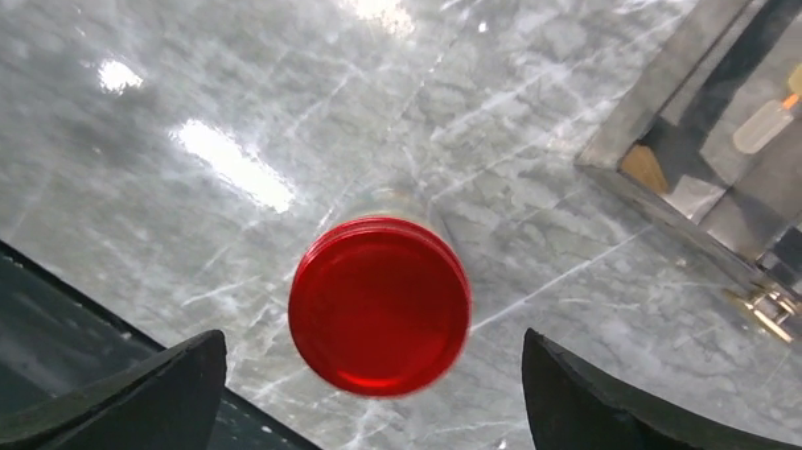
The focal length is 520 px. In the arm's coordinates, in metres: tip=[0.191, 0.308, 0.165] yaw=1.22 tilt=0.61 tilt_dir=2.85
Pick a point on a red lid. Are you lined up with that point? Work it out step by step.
Red lid: pixel (381, 289)
Going straight down, the gripper lands at: (377, 314)
Offset right in the image ≈ 0.002 m
Offset up in the image ≈ 0.008 m
Image right, in the arm's axes = (cos(yaw), sin(yaw)) = (cos(1.22), sin(1.22)) = (0.344, 0.939)
Image up, in the arm's axes = (-sin(yaw), cos(yaw)) = (-0.939, 0.344)
Move = offset right × image right + offset up × image up = 0.002 × (0.344, 0.939) + 0.008 × (-0.939, 0.344) = (-0.007, 0.005) m
Target = tip + move = (0.191, 0.308) + (-0.007, 0.005) = (0.184, 0.313) m
Distance to move = √((-0.007)² + 0.005²) = 0.009 m
Lined up (within 0.02 m)? 0.009 < 0.02, so yes
